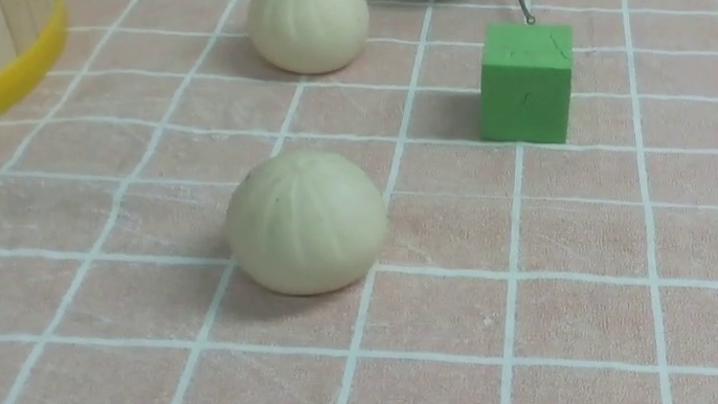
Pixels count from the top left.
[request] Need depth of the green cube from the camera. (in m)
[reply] 0.384 m
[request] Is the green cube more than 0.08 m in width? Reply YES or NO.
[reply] NO
